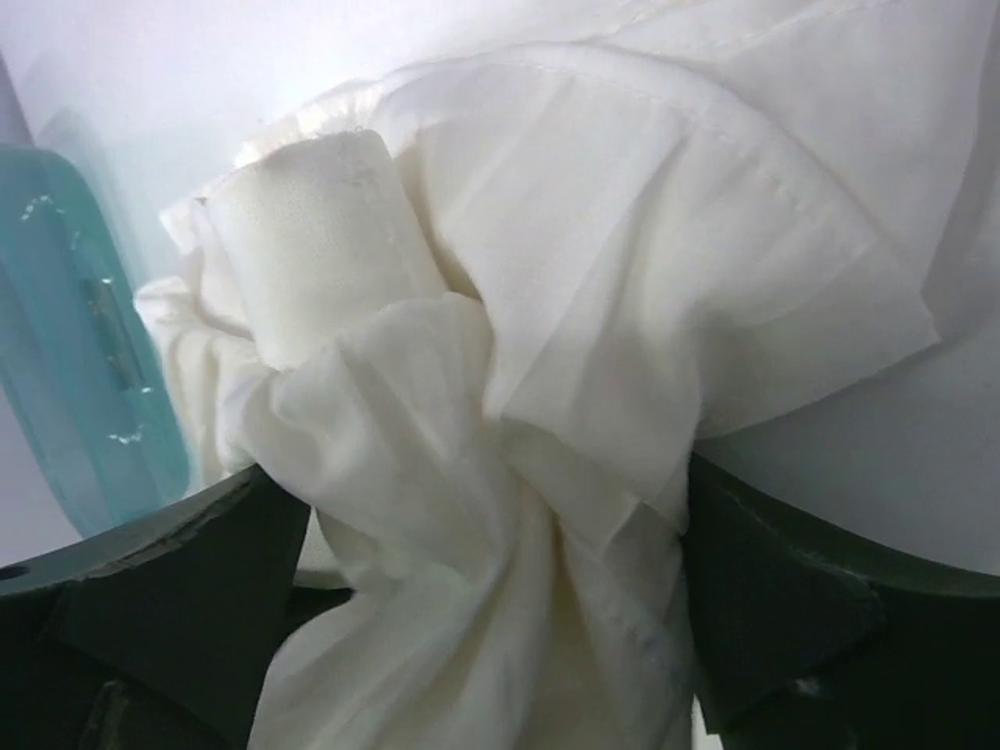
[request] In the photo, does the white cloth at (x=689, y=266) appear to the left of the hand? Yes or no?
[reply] no
